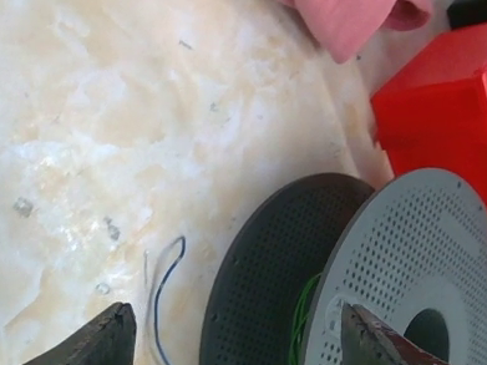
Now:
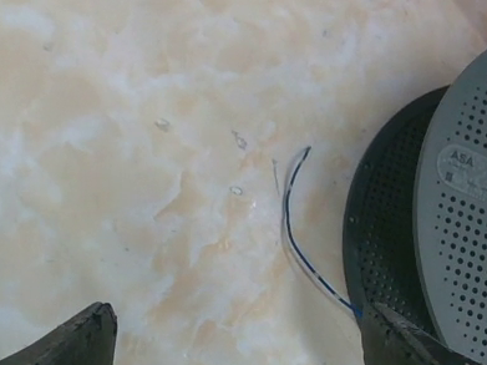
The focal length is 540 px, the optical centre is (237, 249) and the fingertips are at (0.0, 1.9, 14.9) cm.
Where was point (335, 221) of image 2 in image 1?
[197, 317]
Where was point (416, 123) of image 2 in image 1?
[280, 215]
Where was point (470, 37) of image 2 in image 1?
[333, 126]
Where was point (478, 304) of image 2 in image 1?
out of view
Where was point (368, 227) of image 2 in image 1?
[227, 324]
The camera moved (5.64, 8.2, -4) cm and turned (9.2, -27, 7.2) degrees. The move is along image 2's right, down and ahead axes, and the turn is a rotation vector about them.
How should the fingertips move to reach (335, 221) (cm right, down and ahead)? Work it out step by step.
Same point in image 1: (197, 317)
Lens distortion: small
Corrected for the turn = (197, 317) rotated by (-9.2, 27, -7.2) degrees = (484, 407)
Shift in y = 407 - 221 = 186 px
Pixels from centre = 407 - 249 = 158 px
Depth = (focal length * move down - pixels from centre * move ahead) / shift = (540 * 8.2 - 158 * (-4)) / 186 = (4428 - (-632)) / 186 = 5060 / 186 = 27.2 cm
Right of the camera = (x - centre x) * depth / focal length = (335 - 237) * 27.2 / 540 = 4.9 cm
Down from the camera = (y - centre y) * depth / focal length = (221 - 249) * 27.2 / 540 = -1.4 cm
Offset = (right, down, depth) - fingertips = (4.9, -1.4, 27.2) - (0.0, 1.9, 14.9) = (4.9, -3.3, 12.3) cm
If I closed now, would that point be between the fingertips? no
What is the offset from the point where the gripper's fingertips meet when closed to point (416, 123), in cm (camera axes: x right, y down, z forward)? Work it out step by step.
Same point in image 1: (280, 215)
Lens distortion: small
Corrected for the turn = (280, 215) rotated by (-9.2, 27, -7.2) degrees = (569, 281)
Shift in y = 281 - 123 = 158 px
Pixels from centre = 281 - 249 = 32 px
Depth = (focal length * move down - pixels from centre * move ahead) / shift = (540 * 8.2 - 32 * (-4)) / 158 = (4428 - (-128)) / 158 = 4556 / 158 = 28.8 cm
Right of the camera = (x - centre x) * depth / focal length = (416 - 237) * 28.8 / 540 = 9.5 cm
Down from the camera = (y - centre y) * depth / focal length = (123 - 249) * 28.8 / 540 = -6.7 cm
Offset = (right, down, depth) - fingertips = (9.5, -6.7, 28.8) - (0.0, 1.9, 14.9) = (9.5, -8.6, 13.9) cm
If I closed now, would that point be between the fingertips? no
